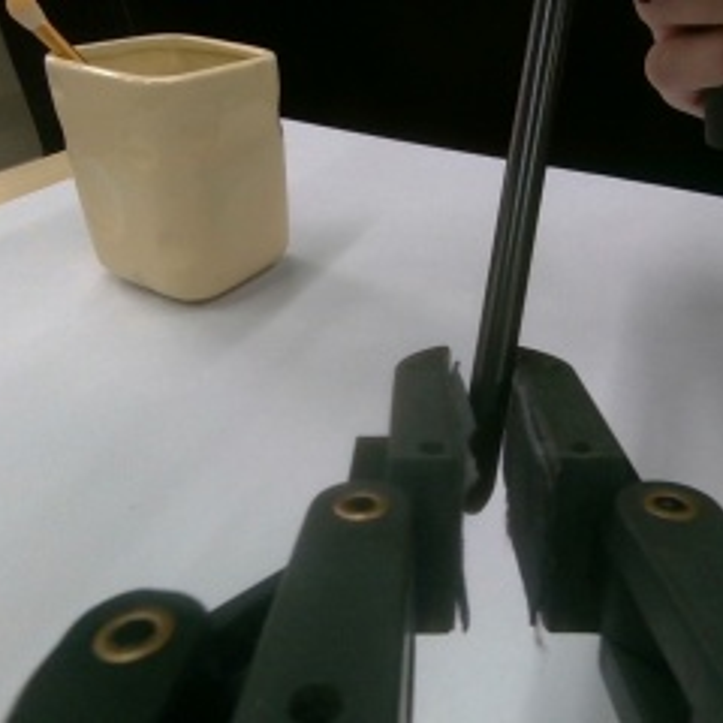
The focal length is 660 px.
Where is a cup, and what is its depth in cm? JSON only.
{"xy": [170, 97], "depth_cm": 26.7}
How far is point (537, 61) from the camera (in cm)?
8.7
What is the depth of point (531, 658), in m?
0.19
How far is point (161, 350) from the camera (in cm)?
29.8
